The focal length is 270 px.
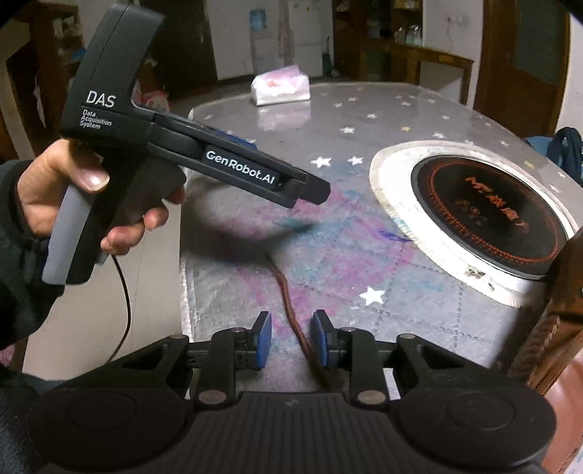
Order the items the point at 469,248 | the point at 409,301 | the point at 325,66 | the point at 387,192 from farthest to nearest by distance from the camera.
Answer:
1. the point at 325,66
2. the point at 387,192
3. the point at 469,248
4. the point at 409,301

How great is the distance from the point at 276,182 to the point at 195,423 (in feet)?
0.427

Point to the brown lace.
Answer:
[288,302]

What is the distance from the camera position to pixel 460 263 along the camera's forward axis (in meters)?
0.202

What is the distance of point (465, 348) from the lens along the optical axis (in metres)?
0.150

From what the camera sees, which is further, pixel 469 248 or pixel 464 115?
pixel 464 115

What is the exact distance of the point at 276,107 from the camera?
0.507 metres

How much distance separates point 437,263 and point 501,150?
383 millimetres

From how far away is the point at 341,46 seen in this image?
342.0cm

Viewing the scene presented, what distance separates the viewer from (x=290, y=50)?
10.730 ft

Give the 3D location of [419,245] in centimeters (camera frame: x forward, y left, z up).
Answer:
(21.9, -11.2, 0.6)

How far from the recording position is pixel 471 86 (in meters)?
1.674

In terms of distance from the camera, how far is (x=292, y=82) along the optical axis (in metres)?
0.499

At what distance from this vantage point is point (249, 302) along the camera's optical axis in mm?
190

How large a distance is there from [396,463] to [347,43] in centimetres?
472.1

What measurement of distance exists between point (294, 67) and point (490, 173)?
0.441 m

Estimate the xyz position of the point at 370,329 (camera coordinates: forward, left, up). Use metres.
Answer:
(0.170, -0.052, -0.051)

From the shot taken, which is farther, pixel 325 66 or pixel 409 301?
pixel 325 66
